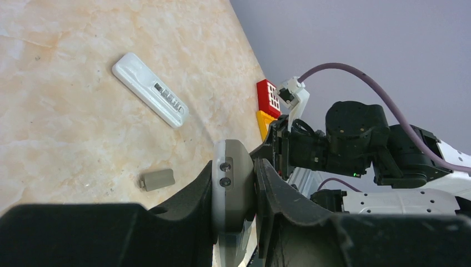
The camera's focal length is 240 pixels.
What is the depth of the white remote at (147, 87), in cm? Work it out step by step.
Physical span ≈ 13.0 cm
Endpoints: (119, 59), (183, 122)
Span in pixels = √((183 - 119)² + (122 - 59)²) = 90 px
Distance = focal length · physical span / span in pixels = 240 · 13.0 / 90 = 34.7 cm
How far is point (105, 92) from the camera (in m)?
0.33
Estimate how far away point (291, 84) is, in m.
0.36
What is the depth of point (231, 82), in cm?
58.4
